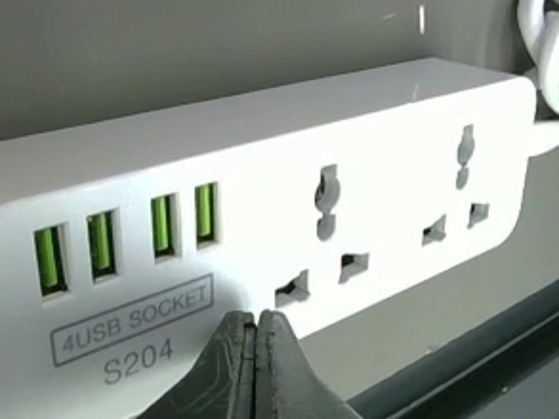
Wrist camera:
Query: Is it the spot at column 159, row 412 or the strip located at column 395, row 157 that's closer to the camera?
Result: spot at column 159, row 412
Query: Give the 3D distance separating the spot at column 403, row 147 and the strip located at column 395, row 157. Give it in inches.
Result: 0.1
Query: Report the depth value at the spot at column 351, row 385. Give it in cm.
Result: 23.9
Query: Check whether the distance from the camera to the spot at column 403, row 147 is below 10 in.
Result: yes
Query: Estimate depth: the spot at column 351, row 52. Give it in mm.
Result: 197
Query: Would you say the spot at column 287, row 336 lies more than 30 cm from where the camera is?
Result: no
